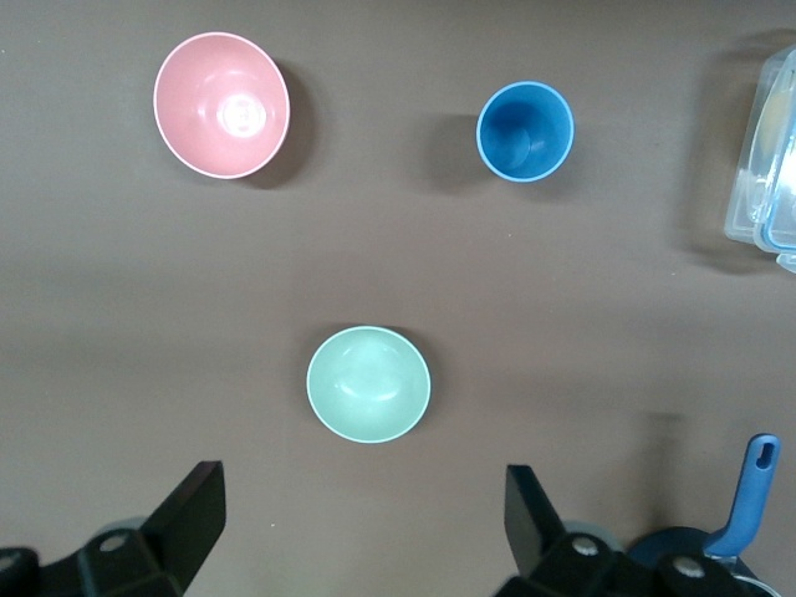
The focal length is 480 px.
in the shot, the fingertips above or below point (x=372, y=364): below
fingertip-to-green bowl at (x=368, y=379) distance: 41 cm
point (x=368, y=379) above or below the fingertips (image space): above
